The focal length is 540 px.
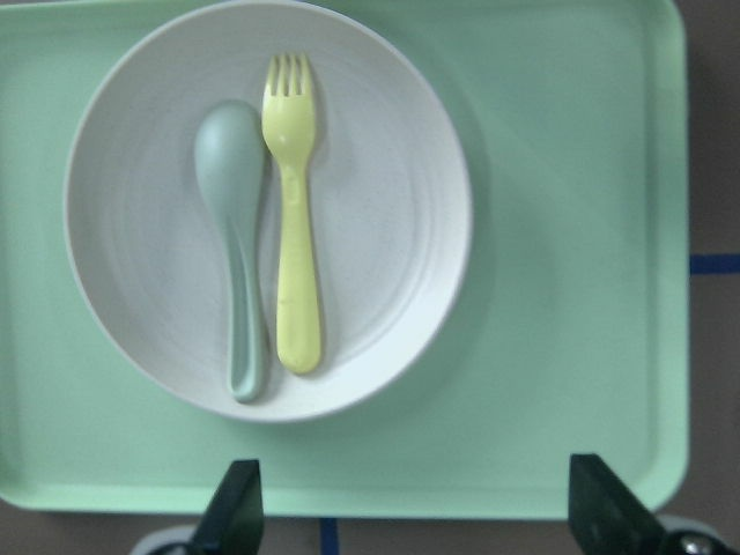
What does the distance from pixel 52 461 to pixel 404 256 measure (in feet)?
0.732

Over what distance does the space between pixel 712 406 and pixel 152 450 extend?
292 mm

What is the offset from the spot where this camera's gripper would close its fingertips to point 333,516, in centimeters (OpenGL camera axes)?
(-3.2, -6.9, -12.5)

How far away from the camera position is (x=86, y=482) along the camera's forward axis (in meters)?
0.293

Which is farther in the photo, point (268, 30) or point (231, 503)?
point (268, 30)

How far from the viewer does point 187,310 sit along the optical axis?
278 millimetres

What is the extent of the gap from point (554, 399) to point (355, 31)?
0.202 meters

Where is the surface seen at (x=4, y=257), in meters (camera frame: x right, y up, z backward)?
(-0.199, 0.012, -0.289)

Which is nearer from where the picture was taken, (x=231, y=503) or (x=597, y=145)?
(x=231, y=503)

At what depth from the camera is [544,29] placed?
263 mm

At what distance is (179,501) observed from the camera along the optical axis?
0.932ft

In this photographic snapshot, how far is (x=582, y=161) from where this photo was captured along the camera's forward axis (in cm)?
26.6

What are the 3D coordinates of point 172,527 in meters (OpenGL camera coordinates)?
(-0.108, -0.136, -0.292)

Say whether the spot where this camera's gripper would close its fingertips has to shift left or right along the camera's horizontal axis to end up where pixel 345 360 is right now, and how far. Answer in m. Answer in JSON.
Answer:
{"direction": "left", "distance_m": 0.026}

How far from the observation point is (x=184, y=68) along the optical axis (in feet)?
0.850

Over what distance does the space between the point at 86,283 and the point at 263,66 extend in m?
0.136

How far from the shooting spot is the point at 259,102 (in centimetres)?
26.7

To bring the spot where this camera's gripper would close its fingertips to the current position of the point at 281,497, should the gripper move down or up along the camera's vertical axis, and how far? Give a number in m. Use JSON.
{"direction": "down", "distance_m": 0.057}

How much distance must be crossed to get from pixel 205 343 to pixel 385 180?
125 millimetres

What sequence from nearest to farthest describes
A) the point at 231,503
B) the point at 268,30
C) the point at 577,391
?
the point at 231,503 → the point at 268,30 → the point at 577,391

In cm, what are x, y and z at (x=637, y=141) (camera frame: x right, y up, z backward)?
(13.1, 6.8, -26.4)

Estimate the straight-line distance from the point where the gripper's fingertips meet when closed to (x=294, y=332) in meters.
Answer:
0.121

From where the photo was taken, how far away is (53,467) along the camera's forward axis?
0.294 metres

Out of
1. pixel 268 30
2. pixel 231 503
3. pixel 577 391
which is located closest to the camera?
pixel 231 503

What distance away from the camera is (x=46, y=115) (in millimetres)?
282

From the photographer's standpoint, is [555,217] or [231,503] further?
[555,217]

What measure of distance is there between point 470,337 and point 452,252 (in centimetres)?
4.9
